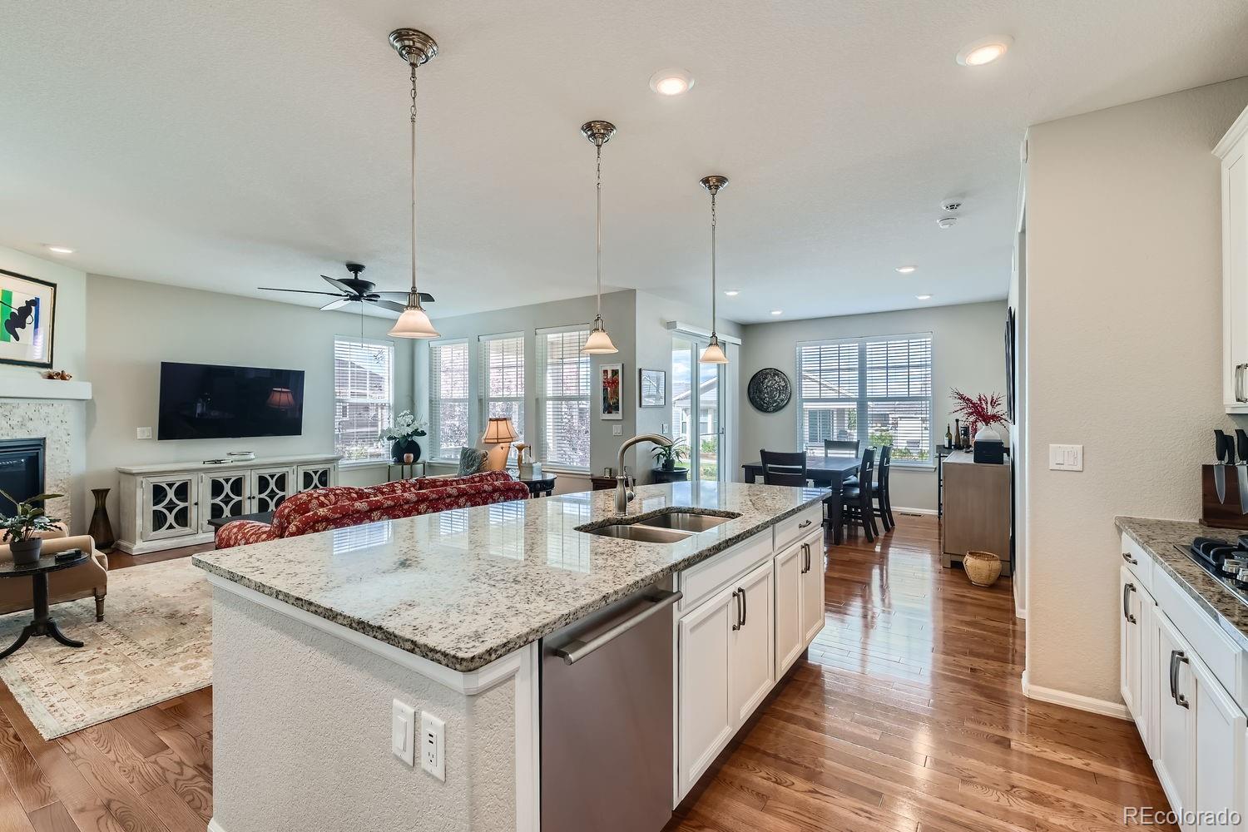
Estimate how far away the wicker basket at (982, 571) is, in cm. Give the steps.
Opposite edges: (963, 568), (1002, 568)
Actual size ≈ 28.7 cm
Apparent size = 1002 − 963 = 39 px
Focal length ≈ 560 px
Distance from the camera = focal length × actual size ÷ apparent size = 560 × 28.7 ÷ 39 = 412.1 cm
